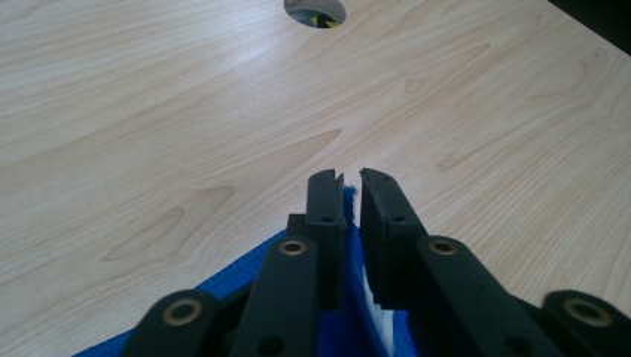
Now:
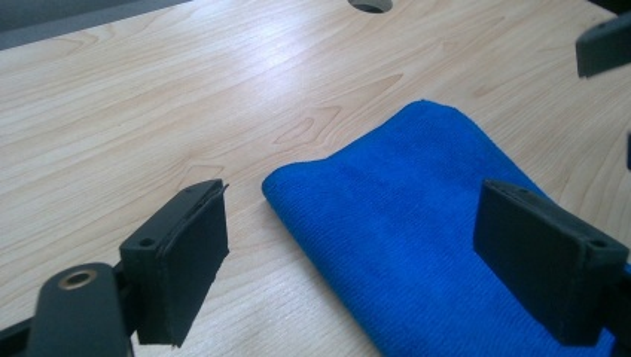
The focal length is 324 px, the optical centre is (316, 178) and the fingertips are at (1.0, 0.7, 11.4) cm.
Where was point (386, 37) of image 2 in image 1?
[328, 67]
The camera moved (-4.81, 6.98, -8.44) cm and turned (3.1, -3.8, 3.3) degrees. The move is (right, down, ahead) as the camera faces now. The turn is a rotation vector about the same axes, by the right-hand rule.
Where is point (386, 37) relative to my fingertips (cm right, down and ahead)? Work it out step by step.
Same point in image 1: (328, 67)
Lens distortion: small
With the camera's turn undone = (328, 67) rotated by (-3.1, 3.8, -3.3) degrees = (343, 85)
Parallax in y = 85 - 37 = 48 px
Pixels from centre = 85 - 178 = -93 px
Depth = (focal length * move down - pixels from centre * move ahead) / parallax = (324 * 6.98 - (-93) * (-8.44)) / 48 = (2261.52 - 784.92) / 48 = 1476.6 / 48 = 30.8 cm
Right of the camera = (x - centre x) * depth / focal length = (386 - 316) * 30.8 / 324 = 6.7 cm
Down from the camera = (y - centre y) * depth / focal length = (37 - 178) * 30.8 / 324 = -13.4 cm
Offset = (right, down, depth) - fingertips = (6.7, -13.4, 30.8) - (1.0, 0.7, 11.4) = (5.7, -14.1, 19.4) cm
Is that point where the fingertips would close? no
